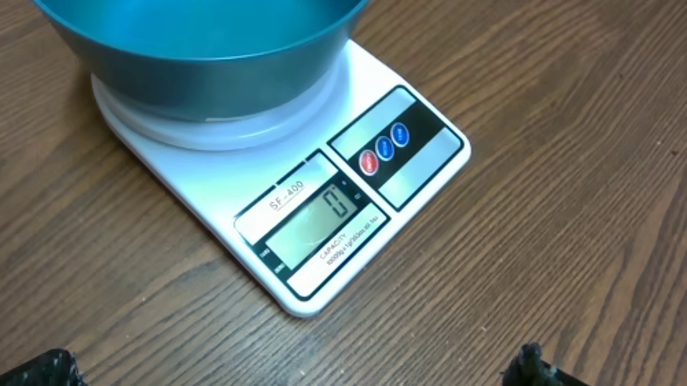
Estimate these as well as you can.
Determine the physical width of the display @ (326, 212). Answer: approx. 21 mm
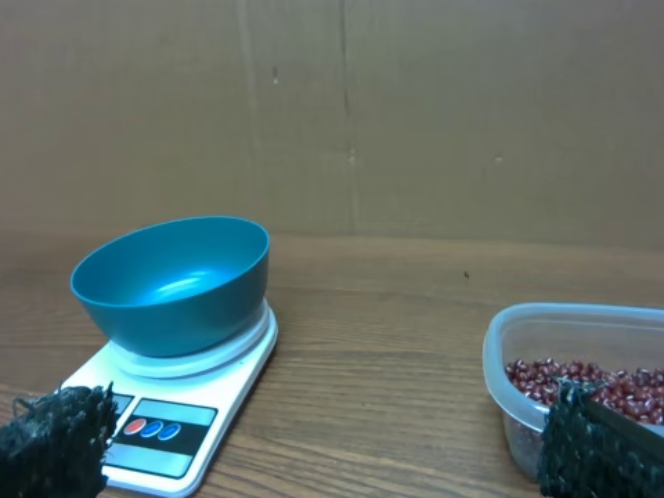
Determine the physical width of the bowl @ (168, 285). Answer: approx. 137 mm
